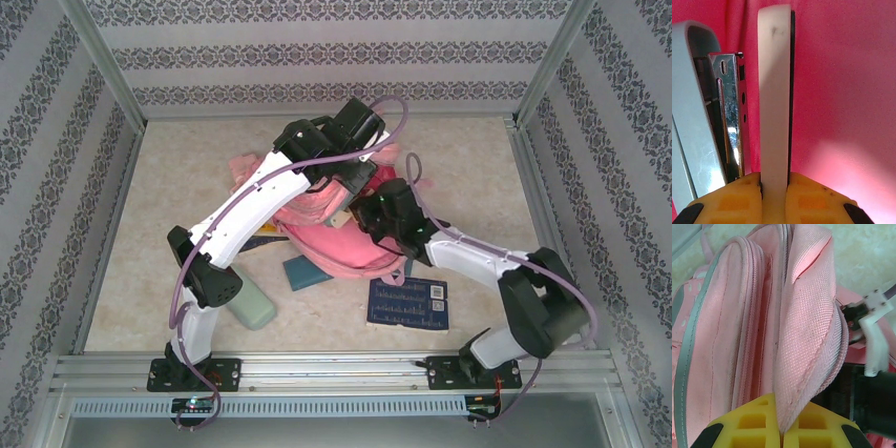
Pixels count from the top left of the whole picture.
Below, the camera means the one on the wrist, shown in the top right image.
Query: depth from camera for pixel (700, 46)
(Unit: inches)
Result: 3.7
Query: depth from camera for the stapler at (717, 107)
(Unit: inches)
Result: 3.5
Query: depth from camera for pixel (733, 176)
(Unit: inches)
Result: 3.8
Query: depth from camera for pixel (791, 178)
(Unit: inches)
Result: 3.3
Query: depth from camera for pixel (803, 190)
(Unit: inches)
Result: 2.9
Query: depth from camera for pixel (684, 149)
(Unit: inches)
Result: 3.4
